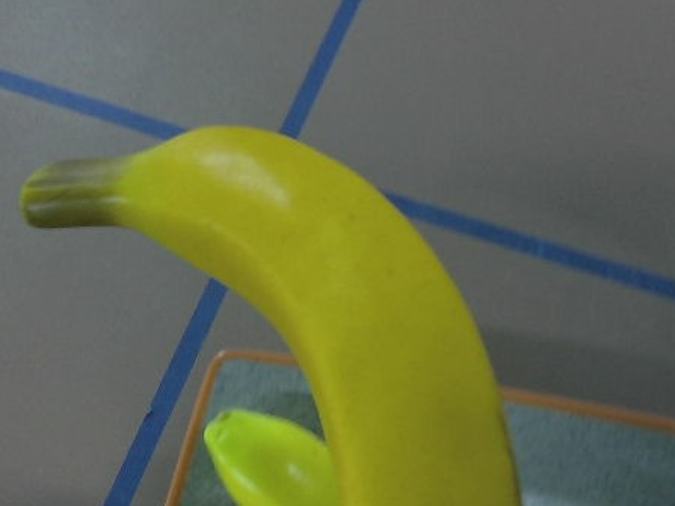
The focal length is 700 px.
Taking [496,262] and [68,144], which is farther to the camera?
[68,144]

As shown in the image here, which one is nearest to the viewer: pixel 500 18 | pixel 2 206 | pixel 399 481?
pixel 399 481

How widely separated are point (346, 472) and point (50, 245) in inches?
10.26

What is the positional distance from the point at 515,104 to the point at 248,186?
0.796 feet

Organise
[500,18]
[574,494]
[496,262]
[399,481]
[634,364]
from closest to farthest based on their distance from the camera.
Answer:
[399,481]
[574,494]
[634,364]
[496,262]
[500,18]

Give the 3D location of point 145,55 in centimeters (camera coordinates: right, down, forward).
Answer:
(-9.7, -10.1, 37.0)

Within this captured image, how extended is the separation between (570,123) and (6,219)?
0.273m

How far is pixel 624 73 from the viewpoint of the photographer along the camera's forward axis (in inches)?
13.94

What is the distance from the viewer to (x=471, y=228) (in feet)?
1.065

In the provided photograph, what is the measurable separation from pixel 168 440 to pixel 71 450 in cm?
4.0

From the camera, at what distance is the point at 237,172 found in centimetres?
14.3

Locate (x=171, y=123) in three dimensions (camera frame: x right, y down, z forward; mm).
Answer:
(-81, -63, 353)

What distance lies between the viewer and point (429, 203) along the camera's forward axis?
1.085 ft

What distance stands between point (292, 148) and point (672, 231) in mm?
240

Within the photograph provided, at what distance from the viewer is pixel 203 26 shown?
1.232ft

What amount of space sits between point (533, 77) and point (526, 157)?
4.6 cm

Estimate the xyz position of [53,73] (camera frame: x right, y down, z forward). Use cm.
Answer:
(-14.3, -9.0, 36.8)

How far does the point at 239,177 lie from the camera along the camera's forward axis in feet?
0.466

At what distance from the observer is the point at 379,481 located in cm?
10.6

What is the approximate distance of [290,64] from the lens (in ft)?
1.194

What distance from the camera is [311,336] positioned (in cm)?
12.1

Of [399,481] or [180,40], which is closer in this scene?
[399,481]

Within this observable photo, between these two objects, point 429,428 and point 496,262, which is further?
point 496,262
